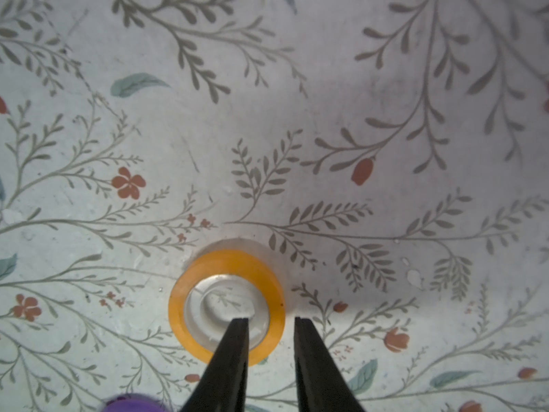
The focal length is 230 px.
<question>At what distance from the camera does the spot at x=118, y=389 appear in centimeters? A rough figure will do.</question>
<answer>13 centimetres.</answer>
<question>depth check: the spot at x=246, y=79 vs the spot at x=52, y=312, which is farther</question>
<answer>The spot at x=52, y=312.</answer>
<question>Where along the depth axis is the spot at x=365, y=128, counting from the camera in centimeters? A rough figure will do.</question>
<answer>9 centimetres.</answer>
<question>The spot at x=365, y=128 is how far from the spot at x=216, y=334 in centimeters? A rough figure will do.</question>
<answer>11 centimetres.</answer>
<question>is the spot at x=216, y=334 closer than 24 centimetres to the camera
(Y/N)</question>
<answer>Y.</answer>
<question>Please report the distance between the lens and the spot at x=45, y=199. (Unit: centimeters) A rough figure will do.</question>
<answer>11 centimetres.</answer>
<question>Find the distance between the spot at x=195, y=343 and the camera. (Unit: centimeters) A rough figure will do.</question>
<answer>11 centimetres.</answer>
